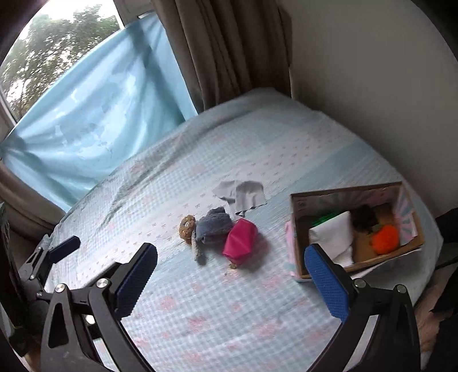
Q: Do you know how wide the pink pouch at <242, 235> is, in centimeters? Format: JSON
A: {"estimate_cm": 6}
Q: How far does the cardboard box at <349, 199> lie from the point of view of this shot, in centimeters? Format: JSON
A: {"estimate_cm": 33}
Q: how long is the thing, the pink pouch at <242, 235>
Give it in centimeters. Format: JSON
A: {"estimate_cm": 10}
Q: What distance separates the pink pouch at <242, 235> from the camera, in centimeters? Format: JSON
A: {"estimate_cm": 38}
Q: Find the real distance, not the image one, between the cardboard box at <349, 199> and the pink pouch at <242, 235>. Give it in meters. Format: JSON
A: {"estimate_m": 0.26}
